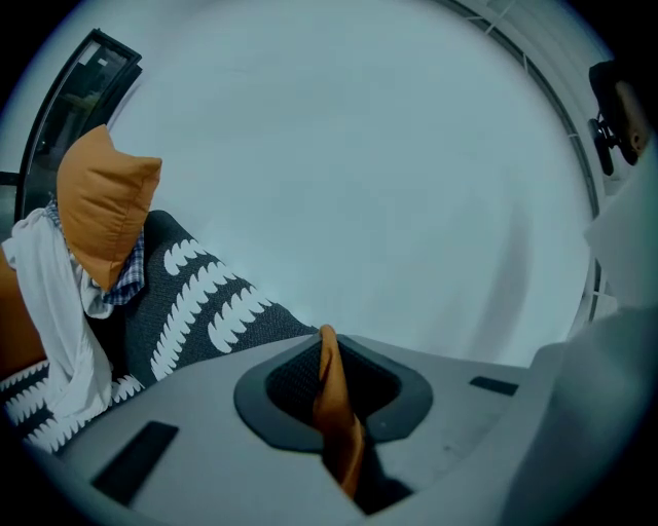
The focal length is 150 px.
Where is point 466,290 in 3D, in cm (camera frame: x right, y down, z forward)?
(29.3, 6.1, 26.2)

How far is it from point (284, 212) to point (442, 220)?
0.286 m

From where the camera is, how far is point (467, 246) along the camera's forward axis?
0.827 ft

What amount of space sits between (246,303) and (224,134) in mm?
330

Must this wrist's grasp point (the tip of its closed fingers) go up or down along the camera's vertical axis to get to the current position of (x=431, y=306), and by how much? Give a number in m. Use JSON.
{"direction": "down", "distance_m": 0.035}

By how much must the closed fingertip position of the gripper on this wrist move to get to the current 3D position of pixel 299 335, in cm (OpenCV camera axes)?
(-5.1, 5.8, 10.7)

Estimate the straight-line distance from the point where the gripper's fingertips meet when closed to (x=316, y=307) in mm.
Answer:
152

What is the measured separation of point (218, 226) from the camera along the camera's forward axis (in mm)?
241

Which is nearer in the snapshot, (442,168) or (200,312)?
(200,312)

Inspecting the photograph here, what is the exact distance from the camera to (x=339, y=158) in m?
0.234

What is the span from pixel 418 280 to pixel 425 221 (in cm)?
10.9

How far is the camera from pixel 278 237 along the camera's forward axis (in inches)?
9.67

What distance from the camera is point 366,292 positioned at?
257 mm

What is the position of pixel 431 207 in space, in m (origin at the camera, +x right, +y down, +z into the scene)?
(0.188, -0.100, 0.244)

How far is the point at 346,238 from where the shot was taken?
24.8 cm

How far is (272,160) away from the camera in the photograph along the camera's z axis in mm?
232

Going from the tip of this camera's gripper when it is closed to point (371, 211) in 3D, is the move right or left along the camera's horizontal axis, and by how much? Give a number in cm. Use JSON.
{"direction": "right", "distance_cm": 6.4}

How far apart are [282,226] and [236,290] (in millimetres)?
122

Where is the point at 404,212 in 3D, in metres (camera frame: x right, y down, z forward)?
(0.132, -0.086, 0.245)

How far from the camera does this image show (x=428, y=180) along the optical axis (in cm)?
23.8

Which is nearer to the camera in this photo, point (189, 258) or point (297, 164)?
point (189, 258)

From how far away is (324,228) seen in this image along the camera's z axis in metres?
0.246

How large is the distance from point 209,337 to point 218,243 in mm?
159

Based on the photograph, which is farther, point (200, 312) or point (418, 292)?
point (418, 292)

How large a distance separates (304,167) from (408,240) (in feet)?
0.711
